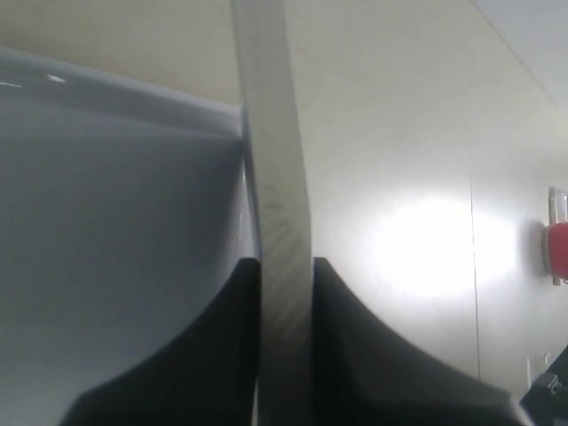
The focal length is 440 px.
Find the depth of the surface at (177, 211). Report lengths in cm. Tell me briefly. 26.0 cm from the camera.
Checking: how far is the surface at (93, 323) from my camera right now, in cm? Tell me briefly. Close to 21.7 cm.
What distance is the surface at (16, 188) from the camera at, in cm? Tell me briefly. Estimated at 20.1 cm.
